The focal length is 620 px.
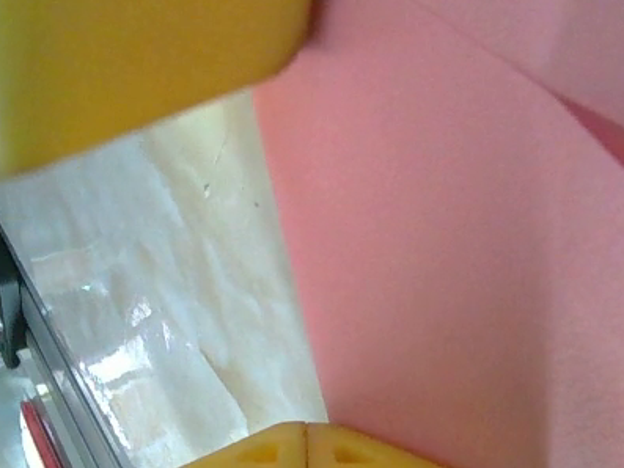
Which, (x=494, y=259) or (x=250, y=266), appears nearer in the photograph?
(x=494, y=259)

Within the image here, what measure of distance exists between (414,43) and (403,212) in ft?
0.064

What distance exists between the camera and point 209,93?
0.231ft

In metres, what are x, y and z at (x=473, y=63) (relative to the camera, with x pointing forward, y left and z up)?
(0.061, -0.016, 0.017)

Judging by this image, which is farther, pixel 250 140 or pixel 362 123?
pixel 250 140

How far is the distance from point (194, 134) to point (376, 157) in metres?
0.048

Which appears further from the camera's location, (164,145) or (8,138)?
(164,145)

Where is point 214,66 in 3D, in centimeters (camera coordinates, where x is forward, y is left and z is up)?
(6.8, 1.1, 1.9)

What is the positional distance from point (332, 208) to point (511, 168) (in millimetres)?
30

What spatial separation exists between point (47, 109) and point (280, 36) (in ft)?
0.089

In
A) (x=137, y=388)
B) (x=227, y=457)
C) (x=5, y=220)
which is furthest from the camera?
(x=5, y=220)

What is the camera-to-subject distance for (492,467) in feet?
0.237

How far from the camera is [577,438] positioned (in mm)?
62

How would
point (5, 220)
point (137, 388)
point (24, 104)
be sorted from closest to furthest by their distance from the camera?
1. point (24, 104)
2. point (137, 388)
3. point (5, 220)

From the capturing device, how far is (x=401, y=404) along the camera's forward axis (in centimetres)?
8.3

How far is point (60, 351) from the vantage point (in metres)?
0.252

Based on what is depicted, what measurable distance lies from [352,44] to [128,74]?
27 millimetres

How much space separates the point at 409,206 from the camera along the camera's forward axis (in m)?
0.073

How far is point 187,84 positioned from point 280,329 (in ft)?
0.161

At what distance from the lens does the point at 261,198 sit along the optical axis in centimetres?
9.9

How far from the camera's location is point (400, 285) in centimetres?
7.8

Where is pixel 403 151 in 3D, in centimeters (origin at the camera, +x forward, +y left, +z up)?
(7.2, -1.1, 1.0)

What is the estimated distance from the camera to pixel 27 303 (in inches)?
11.34
